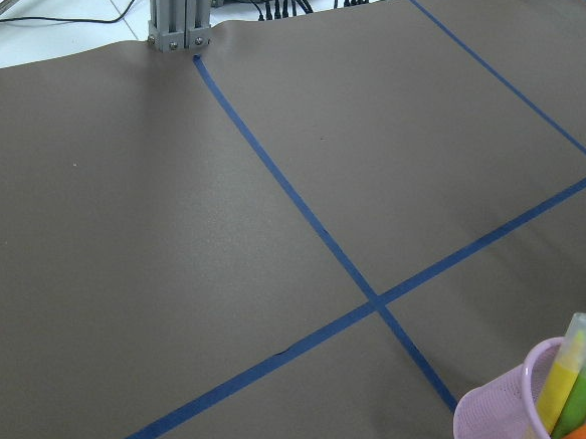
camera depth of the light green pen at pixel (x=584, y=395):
12 inches
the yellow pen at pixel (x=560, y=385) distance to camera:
12 inches
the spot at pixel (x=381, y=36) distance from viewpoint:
26 inches
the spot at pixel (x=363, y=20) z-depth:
27 inches
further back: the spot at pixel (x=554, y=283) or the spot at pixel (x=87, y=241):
the spot at pixel (x=554, y=283)
